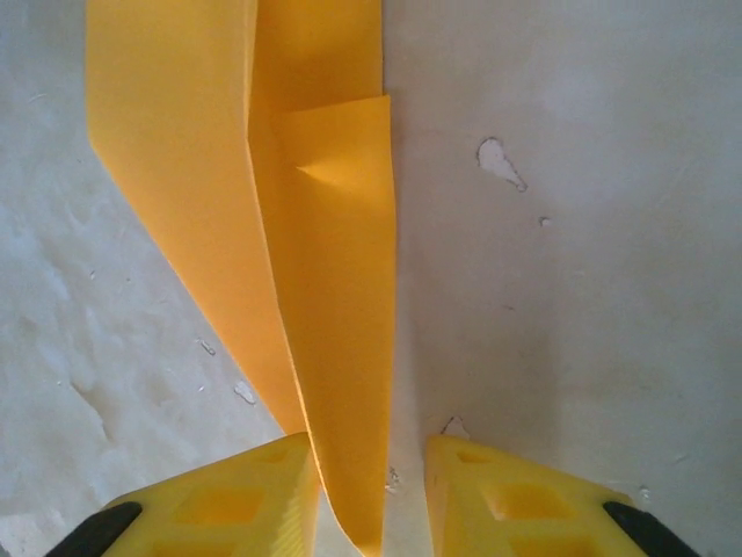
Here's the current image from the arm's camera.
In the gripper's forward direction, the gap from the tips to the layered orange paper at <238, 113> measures 5.0 cm.
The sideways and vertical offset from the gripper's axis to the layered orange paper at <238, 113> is 3.3 cm to the left and 6.2 cm up.
